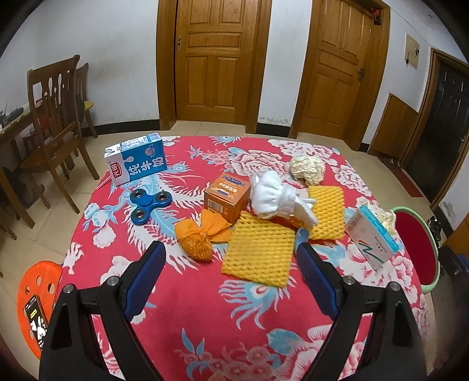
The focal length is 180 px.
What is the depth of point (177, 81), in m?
1.58
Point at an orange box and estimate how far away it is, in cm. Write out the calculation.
Pixel: (227, 196)
Edge pixels: (210, 184), (246, 206)
Apparent size = √((246 - 210)² + (206 - 184)²) = 42 px
Actual size ≈ 5.4 cm
Depth = focal length × actual size / apparent size = 180 × 5.4 / 42 = 23.1 cm
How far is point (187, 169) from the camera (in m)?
0.33
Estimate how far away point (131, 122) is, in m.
1.62
